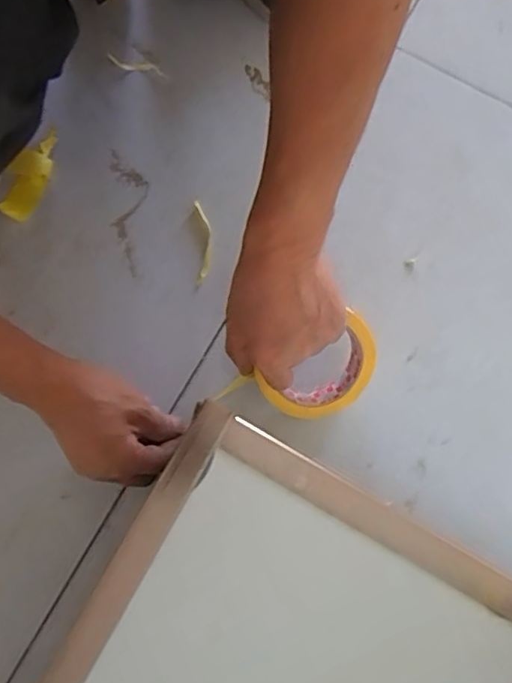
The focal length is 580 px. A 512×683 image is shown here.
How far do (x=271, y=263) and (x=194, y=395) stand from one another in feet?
0.706

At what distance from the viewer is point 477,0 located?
0.653 meters

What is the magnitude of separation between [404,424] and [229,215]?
0.253 meters

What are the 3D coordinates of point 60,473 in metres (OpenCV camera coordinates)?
(-0.172, 0.114, 0.511)

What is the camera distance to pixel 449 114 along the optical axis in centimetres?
60.6

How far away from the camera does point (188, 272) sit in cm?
54.9

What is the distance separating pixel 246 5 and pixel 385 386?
0.423m

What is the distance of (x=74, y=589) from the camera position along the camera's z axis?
492mm

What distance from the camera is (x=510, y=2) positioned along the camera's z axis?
658mm

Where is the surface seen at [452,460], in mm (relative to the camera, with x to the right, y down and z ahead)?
(175, 105, 540)

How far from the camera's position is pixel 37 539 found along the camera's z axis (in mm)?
500

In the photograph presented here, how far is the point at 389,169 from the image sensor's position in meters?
0.584

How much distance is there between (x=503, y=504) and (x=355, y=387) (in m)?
0.169

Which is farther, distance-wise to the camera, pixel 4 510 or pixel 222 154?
pixel 222 154

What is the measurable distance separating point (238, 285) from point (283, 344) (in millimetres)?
55

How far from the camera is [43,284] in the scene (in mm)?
542

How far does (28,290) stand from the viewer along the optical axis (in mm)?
539

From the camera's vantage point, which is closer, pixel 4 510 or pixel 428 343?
pixel 4 510

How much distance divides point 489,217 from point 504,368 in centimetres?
15.2

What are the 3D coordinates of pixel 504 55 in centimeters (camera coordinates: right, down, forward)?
(27.5, -31.8, 63.9)

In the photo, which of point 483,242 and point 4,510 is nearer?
point 4,510
